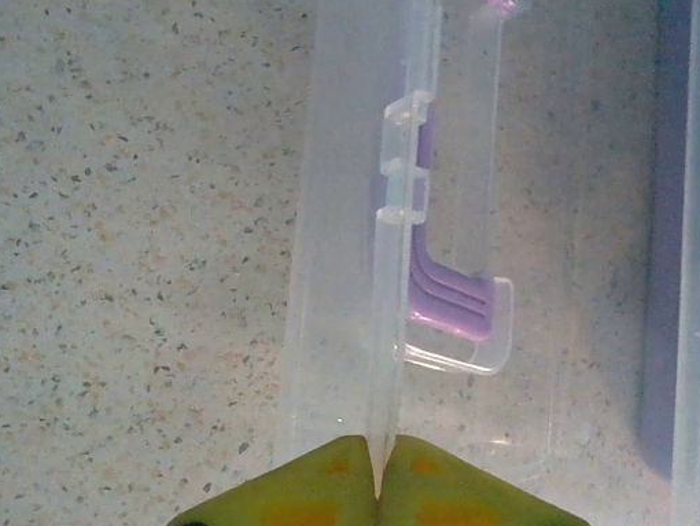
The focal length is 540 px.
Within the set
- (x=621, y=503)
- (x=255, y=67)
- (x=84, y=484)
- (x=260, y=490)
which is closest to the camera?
(x=260, y=490)

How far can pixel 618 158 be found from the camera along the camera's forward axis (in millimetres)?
246

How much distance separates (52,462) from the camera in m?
0.184

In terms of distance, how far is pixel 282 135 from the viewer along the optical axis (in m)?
0.210

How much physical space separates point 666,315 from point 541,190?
0.279 feet

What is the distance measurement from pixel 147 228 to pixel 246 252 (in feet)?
0.118

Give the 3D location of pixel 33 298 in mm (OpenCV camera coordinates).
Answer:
(-109, 12, 186)

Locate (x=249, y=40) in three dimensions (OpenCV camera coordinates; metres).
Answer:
(-0.039, -0.086, 0.209)

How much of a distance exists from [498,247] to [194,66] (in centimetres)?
14.2

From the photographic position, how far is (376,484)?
0.242ft

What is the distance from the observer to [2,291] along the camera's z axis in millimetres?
184

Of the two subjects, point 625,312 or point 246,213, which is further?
point 625,312

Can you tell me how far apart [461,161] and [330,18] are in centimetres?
7.8

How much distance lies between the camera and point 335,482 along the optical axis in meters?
0.073

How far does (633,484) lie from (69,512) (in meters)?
0.235

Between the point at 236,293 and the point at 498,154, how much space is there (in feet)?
0.412

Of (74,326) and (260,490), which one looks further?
(74,326)

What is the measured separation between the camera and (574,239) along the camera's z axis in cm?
23.8

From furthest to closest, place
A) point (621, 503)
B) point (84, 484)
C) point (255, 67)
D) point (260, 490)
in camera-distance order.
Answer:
point (621, 503) > point (255, 67) > point (84, 484) > point (260, 490)

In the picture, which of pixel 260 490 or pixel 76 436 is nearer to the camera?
pixel 260 490

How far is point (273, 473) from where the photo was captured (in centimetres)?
7.6

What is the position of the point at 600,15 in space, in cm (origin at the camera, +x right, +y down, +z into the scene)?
(11.9, -11.7, 24.8)

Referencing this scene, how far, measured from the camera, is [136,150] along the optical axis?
0.645 feet
